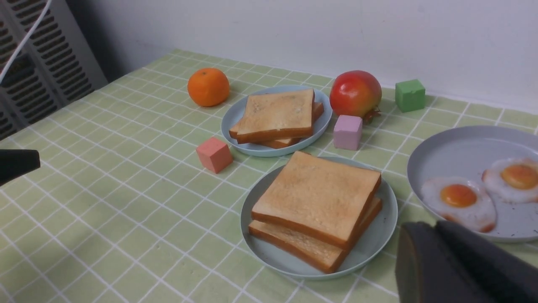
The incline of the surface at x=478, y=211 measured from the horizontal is 4 degrees.
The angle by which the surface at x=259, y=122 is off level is 1 degree.
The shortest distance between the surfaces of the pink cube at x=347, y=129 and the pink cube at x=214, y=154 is 15.2 cm.
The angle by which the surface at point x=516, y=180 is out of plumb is 79 degrees.
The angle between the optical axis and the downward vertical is 52 degrees.
